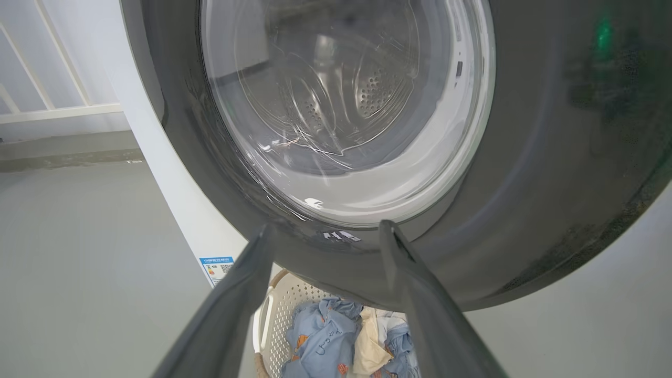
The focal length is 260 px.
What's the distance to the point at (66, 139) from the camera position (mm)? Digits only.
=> 1288
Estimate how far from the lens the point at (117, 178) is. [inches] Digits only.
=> 42.1
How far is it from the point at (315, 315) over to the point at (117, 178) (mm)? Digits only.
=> 1101
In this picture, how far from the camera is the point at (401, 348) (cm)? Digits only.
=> 42.7
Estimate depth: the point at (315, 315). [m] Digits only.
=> 0.465
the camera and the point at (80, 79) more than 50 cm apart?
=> Yes
